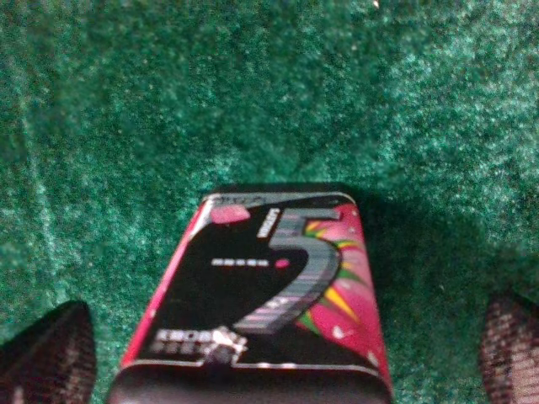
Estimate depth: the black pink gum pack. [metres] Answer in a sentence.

From the lens, the black pink gum pack is about 0.089 m away.

